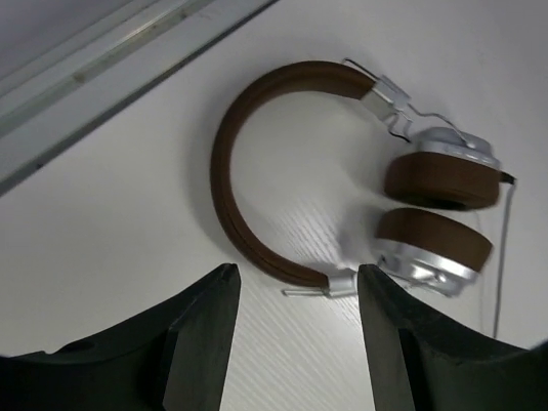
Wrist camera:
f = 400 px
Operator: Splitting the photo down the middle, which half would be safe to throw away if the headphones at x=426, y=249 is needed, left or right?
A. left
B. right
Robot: A. left
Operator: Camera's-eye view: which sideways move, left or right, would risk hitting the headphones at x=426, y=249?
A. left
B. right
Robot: B. right
